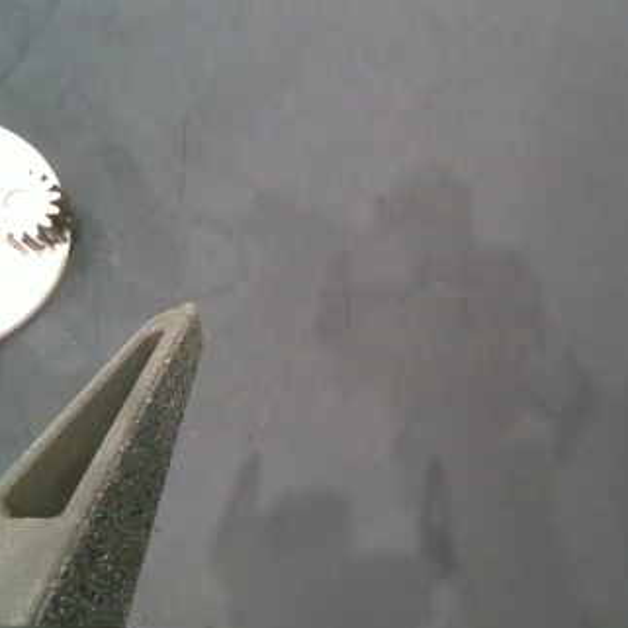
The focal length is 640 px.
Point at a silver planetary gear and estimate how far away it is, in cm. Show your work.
Pixel: (32, 218)
Edge pixels: (6, 240), (64, 194)
Size in pixels = sqrt((64 - 6)^2 + (240 - 194)^2) = 74 px
Actual size: about 3.8 cm
Depth = focal length * actual size / size in pixels = 640 * 3.8 / 74 = 32.9 cm
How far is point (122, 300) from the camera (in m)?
0.36
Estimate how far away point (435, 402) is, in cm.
37.1
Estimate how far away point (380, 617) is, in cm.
34.6
